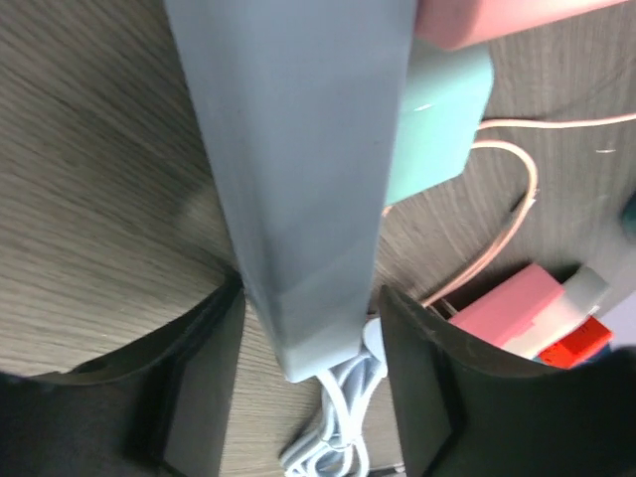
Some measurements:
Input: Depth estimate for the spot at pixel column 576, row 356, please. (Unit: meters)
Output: about 0.435 meters
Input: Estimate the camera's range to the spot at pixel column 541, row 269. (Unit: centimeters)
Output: about 29.7 centimeters
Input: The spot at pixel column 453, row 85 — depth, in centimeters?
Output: about 9.0 centimeters
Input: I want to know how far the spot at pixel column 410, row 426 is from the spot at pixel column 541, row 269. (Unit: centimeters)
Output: about 24.8 centimeters
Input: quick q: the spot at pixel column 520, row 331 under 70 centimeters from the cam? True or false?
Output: true
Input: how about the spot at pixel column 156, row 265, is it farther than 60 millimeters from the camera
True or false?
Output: true
